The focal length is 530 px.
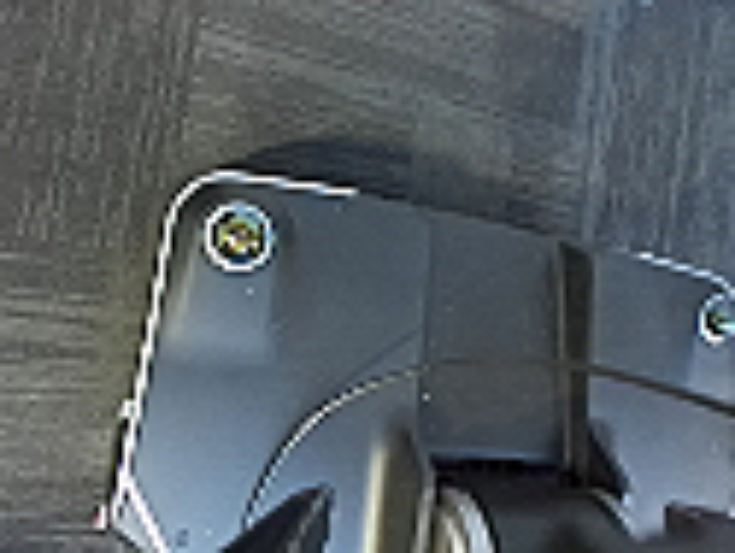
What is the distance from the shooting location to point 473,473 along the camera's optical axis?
1.593 feet

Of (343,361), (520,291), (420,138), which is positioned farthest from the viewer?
(420,138)

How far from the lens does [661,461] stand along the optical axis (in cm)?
54.7

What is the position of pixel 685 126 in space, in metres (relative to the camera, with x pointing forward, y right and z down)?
(0.944, 0.583, -0.275)

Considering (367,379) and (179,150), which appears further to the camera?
(179,150)

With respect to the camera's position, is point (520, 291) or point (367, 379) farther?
point (520, 291)

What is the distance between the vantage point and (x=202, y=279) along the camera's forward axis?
16.33 inches

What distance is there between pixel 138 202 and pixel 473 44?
0.53m

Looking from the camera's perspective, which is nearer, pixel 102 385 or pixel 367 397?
pixel 367 397

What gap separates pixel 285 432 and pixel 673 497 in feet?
1.41

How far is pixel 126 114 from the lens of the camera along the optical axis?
647mm

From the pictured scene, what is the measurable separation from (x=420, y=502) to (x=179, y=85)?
1.831 ft

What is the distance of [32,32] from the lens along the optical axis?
0.61 metres

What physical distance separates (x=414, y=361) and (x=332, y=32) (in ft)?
1.62

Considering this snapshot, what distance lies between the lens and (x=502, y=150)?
2.692ft

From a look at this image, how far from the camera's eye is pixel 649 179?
91.9 cm

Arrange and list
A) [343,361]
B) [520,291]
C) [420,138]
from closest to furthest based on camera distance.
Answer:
[343,361] < [520,291] < [420,138]

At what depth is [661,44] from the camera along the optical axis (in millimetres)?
923

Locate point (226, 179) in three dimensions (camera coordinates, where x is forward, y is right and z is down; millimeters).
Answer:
(434, -113, -78)

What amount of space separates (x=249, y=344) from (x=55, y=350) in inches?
13.30

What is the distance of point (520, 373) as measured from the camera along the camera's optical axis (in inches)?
21.13

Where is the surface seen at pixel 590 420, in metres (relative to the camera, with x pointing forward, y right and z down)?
(0.523, 0.228, 0.147)

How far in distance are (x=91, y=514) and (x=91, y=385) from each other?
0.516 feet
